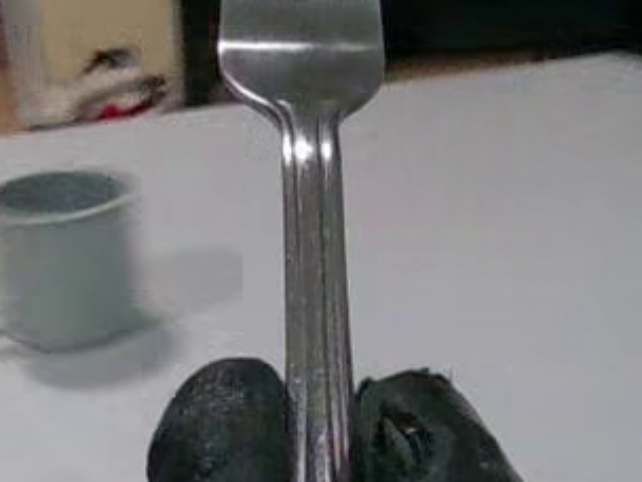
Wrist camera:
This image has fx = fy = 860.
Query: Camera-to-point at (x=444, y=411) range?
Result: ~7.8 cm.
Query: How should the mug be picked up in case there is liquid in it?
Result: Keep it upright and lift slowly
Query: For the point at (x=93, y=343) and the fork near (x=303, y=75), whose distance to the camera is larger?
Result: The point at (x=93, y=343).
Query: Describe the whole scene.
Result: A shiny metal utensil that looks like a fork stands upright between two dark gripper fingers. Behind it is a white table with a pale grey mug on the left. The background is blurry, with a beige area and a dark area beyond the table.
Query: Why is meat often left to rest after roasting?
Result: So it keeps its juices
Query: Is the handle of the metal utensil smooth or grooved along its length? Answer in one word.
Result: Grooved
